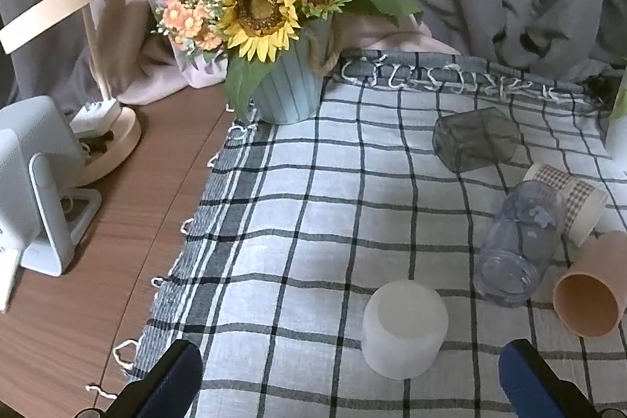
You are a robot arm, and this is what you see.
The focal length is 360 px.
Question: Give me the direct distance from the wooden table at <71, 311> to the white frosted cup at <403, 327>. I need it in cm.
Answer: Estimated: 36.4cm.

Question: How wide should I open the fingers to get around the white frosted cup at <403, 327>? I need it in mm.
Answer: It's about 61mm across.

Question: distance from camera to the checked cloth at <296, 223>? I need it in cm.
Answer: Somewhere near 38.1cm.

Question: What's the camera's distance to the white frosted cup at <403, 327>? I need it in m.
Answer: Around 0.248m.

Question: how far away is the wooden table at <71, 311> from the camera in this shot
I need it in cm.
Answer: That's 32.1cm.

